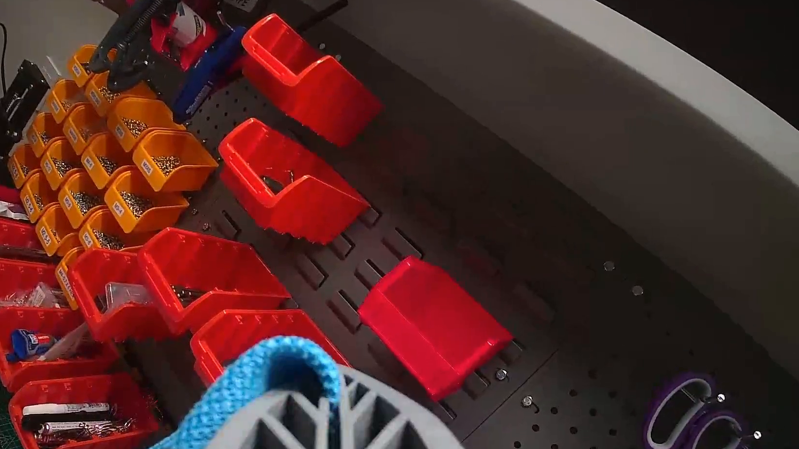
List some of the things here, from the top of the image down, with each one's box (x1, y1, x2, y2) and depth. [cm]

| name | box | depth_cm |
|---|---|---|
| red plastic bin | [242, 14, 383, 146] | 47.2 |
| red plastic bin | [219, 118, 369, 244] | 51.3 |
| red plastic bin | [139, 228, 290, 335] | 62.5 |
| red plastic bin | [69, 249, 172, 341] | 58.0 |
| red plastic bin | [358, 257, 513, 400] | 48.9 |
| red plastic bin | [191, 310, 348, 386] | 47.4 |

